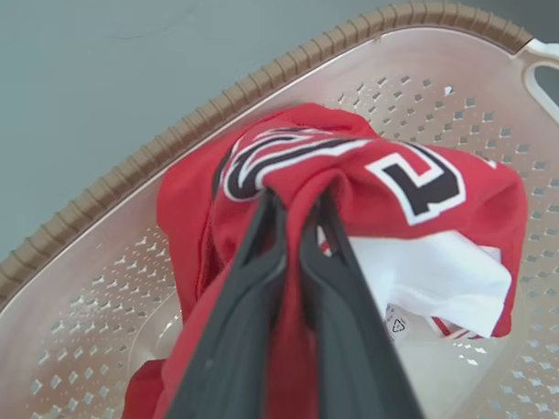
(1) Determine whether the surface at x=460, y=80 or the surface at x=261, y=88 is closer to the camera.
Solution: the surface at x=261, y=88
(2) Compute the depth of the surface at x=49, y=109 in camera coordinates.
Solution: approx. 14.0 in
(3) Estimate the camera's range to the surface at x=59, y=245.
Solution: approx. 6.6 in
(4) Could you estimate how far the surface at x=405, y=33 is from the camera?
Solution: approx. 8.0 in
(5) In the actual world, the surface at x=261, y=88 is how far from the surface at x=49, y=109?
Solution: approx. 9.8 in
